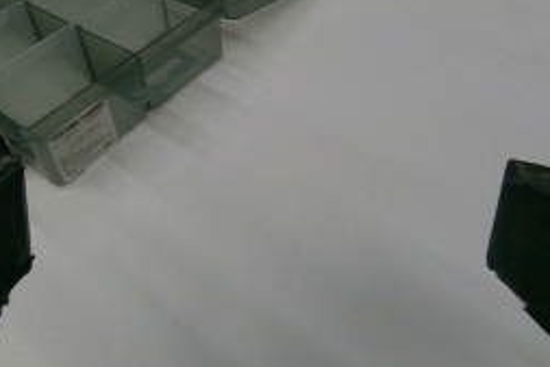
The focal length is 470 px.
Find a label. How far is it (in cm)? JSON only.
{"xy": [88, 137], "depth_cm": 22.4}
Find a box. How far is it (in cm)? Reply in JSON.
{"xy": [59, 22], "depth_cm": 26.1}
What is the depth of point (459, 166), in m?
0.214
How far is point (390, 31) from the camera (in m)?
0.292
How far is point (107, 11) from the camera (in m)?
0.263
